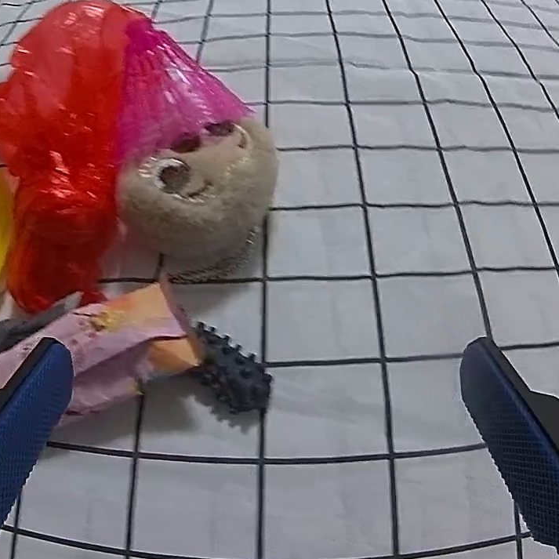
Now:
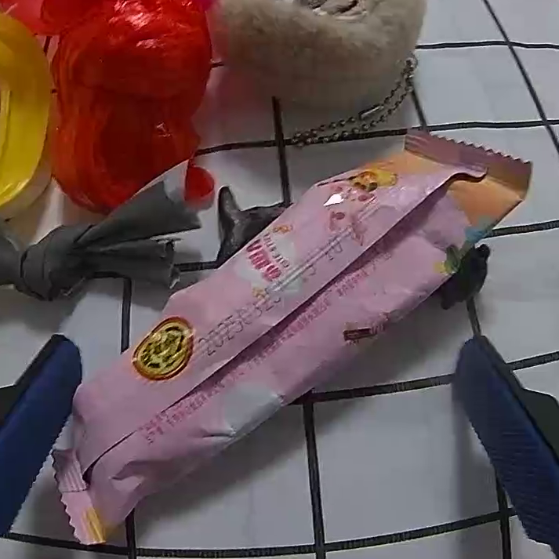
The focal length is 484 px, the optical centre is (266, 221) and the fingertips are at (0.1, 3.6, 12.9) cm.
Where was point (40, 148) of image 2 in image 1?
[2, 262]
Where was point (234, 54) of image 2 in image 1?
[124, 218]
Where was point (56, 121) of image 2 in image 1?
[12, 245]
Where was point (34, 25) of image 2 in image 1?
[7, 168]
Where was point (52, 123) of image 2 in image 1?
[11, 245]
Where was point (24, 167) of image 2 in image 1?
out of view
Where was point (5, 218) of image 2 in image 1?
out of view
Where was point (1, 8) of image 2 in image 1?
out of view
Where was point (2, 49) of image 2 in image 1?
out of view
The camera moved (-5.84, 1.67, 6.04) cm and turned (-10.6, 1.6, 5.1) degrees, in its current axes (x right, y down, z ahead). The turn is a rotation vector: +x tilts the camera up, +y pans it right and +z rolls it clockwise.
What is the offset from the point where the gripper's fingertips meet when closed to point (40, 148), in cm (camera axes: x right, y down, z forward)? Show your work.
In image 1: (2, 262)
Lens distortion: too large to triangulate
Depth ~ 14.1 cm
Right of the camera ~ -7.2 cm
Down from the camera ~ -2.3 cm
From the fingertips = (right, down, depth) - fingertips = (-7.2, -2.3, 14.1) - (0.1, 3.6, 12.9) = (-7.3, -5.9, 1.2) cm
Would the fingertips close on that exact spot? no
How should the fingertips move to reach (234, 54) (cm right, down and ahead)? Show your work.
In image 1: (124, 218)
Lens distortion: small
With the camera's turn undone = (124, 218) rotated by (10.6, -1.6, -5.1) degrees = (103, 141)
Shift in x = 103 - 234 = -131 px
Pixels from centre = 103 - 266 = -163 px
Depth = (focal length * move right - pixels from centre * move ahead) / shift = (484 * (-5.84) - (-163) * 6.04) / (-131) = (-2826.56 - (-984.52)) / (-131) = -1842.04 / (-131) = 14.1 cm
Right of the camera ~ -1.0 cm
Down from the camera ~ -5.0 cm
From the fingertips = (right, down, depth) - fingertips = (-1.0, -5.0, 14.1) - (0.1, 3.6, 12.9) = (-1.1, -8.6, 1.2) cm
Would the fingertips close on that exact spot? no
